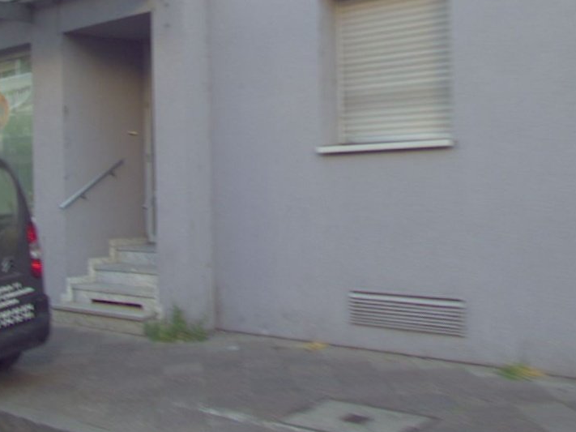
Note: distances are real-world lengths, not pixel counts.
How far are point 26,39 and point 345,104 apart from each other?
12.9 feet

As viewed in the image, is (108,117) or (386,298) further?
(108,117)

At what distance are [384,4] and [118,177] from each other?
3.62 m

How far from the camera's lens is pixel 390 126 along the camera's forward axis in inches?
258

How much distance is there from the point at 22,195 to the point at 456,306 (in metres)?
3.27

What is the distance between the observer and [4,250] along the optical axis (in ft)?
18.2

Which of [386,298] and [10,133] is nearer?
[386,298]

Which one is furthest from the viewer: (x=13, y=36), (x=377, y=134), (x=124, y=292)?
(x=13, y=36)

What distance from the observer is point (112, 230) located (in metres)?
8.64

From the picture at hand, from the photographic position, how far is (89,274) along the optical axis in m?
8.57

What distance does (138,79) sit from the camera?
8825 millimetres

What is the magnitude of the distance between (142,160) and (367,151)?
314 cm

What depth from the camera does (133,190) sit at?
8826mm

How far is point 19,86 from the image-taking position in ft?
30.4

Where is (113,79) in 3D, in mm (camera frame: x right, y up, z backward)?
(-1907, 1447, -8637)

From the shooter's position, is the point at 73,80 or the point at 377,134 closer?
the point at 377,134

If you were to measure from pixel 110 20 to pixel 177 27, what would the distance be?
37.7 inches

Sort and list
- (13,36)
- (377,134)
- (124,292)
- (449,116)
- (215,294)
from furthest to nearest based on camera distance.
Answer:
(13,36) > (124,292) > (215,294) > (377,134) > (449,116)

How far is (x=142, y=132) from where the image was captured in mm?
8876

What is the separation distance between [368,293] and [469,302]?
0.85 metres

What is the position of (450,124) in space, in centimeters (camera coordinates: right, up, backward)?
(123, 68, -624)

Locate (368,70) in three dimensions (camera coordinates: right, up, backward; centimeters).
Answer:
(65, 117, -668)

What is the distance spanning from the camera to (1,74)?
9376 mm
